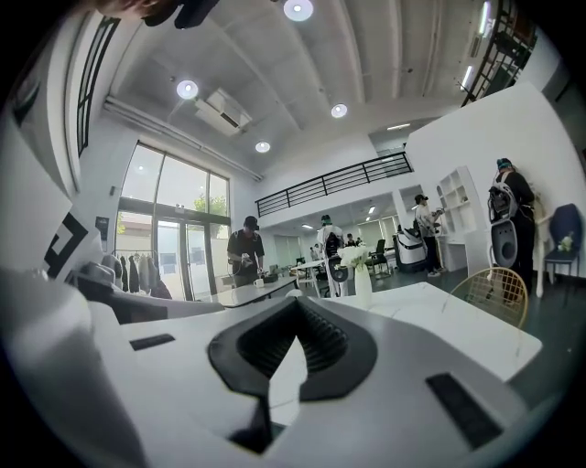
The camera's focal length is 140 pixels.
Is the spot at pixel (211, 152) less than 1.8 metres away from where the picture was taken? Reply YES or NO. NO
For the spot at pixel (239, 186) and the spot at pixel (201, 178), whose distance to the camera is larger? spot at pixel (239, 186)
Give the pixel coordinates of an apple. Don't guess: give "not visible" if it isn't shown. not visible
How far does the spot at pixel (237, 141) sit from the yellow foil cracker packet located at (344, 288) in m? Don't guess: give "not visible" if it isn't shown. not visible
